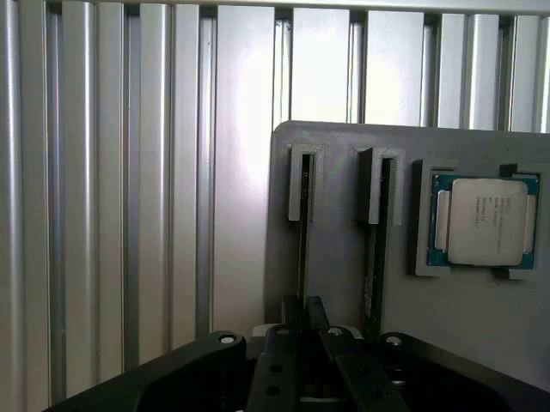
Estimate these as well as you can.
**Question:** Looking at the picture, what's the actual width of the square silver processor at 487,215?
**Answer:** 3.8 cm

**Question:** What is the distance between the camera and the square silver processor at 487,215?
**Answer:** 16.2 cm

